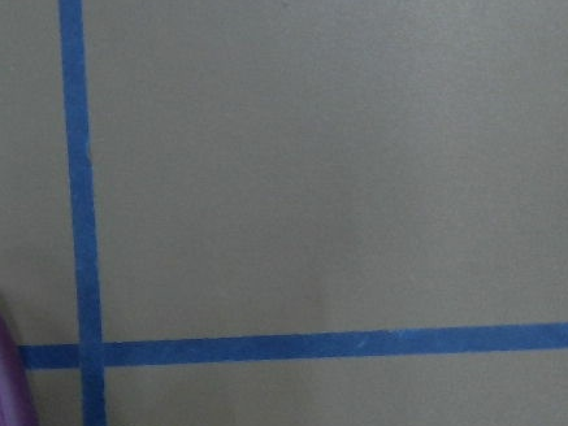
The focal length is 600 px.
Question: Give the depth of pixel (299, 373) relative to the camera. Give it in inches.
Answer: 9.4 inches.

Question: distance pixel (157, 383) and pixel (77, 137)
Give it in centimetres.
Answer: 10.8 centimetres.

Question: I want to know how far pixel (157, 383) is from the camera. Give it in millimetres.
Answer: 240 millimetres.

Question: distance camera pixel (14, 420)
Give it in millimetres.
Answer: 211 millimetres.

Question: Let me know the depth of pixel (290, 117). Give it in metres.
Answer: 0.245 metres.

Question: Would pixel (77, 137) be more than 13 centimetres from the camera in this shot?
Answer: Yes.

